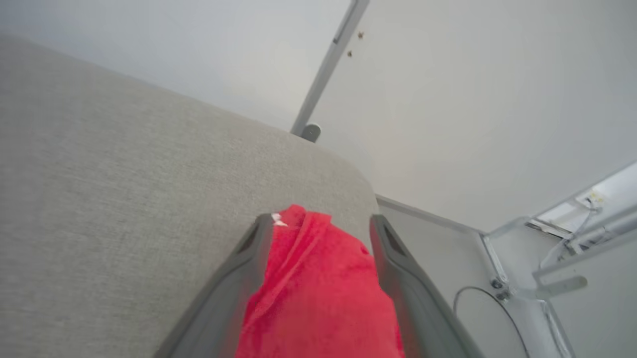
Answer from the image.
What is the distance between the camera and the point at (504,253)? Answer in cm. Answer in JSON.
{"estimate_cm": 112.0}
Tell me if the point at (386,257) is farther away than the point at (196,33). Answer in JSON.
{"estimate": false}
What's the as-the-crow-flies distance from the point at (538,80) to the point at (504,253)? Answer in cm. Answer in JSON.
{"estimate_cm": 87.2}
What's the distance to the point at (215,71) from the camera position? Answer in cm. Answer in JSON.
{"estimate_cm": 46.4}
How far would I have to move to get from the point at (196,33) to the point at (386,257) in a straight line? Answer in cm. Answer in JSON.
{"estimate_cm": 48.7}
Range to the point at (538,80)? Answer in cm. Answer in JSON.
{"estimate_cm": 56.8}
